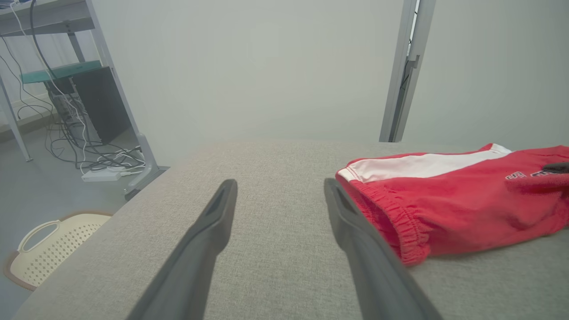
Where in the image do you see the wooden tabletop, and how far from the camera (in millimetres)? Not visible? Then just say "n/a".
n/a
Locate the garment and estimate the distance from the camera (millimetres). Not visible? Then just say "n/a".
[453, 209], 177mm
